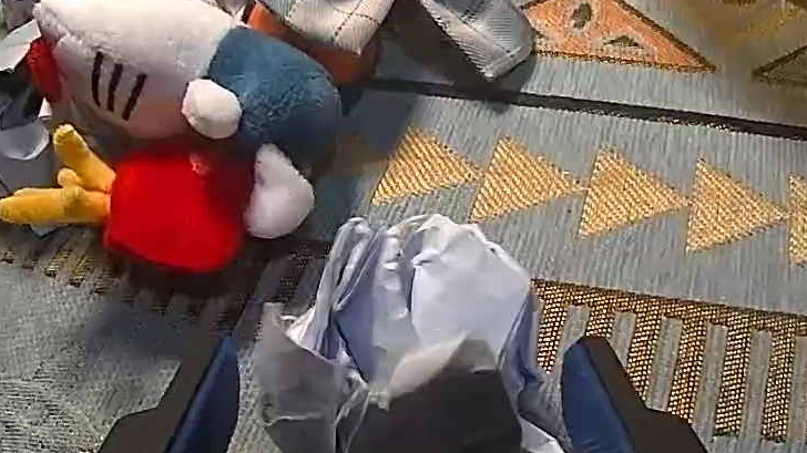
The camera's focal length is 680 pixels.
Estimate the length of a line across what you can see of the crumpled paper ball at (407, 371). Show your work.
Real size ≈ 4.7 cm
Opposite edges: (256, 408), (536, 341)
Size in the image = sqrt((536 - 256)^2 + (408 - 341)^2) = 288 px
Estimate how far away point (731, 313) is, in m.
0.14
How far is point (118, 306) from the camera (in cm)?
17.0
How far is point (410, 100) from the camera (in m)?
0.20
